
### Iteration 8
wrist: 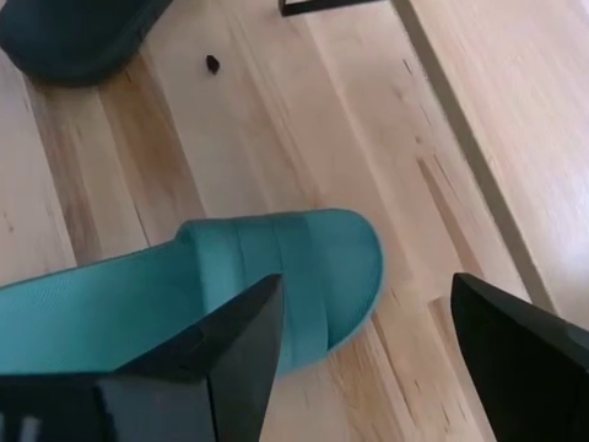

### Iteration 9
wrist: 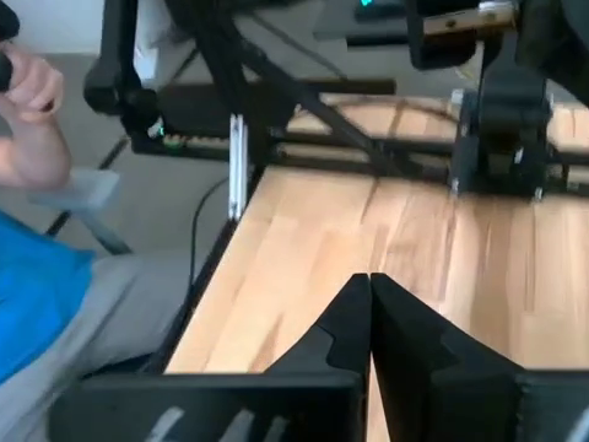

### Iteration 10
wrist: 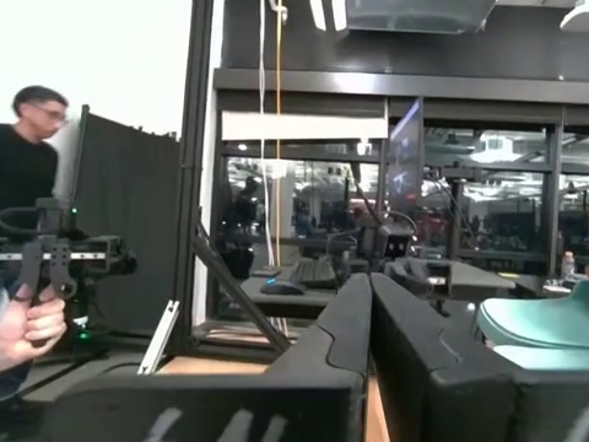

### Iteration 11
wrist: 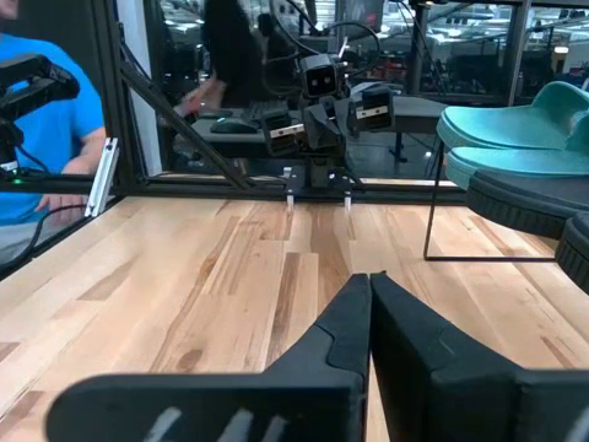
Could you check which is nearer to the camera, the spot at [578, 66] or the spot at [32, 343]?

spot at [32, 343]

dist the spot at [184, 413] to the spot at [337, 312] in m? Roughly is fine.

0.05

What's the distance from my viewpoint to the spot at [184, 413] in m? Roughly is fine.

0.04

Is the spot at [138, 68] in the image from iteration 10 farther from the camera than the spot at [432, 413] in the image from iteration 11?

yep

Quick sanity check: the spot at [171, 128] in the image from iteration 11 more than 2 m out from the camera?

nope

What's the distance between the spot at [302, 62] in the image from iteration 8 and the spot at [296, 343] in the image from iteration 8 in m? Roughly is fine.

0.23

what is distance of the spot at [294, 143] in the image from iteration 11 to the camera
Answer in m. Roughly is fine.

0.59

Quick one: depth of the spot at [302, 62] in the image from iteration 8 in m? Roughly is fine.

0.34

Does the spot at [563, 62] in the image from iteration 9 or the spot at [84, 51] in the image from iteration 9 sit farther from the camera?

spot at [84, 51] in the image from iteration 9

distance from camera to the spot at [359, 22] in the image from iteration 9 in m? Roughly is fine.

0.77

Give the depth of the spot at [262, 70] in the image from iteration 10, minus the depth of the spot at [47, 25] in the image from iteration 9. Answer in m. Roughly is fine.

0.82

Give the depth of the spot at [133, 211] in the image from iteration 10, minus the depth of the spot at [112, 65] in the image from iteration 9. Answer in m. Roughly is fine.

2.41

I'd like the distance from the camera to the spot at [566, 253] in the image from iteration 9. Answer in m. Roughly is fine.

0.45

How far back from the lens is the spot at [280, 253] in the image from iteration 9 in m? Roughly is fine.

0.57

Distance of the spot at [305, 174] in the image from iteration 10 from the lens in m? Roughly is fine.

3.76

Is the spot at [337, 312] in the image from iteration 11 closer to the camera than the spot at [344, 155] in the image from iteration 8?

yep

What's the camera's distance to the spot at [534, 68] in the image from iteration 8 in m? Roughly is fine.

0.38

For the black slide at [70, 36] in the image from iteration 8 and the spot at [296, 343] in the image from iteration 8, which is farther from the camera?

black slide at [70, 36] in the image from iteration 8

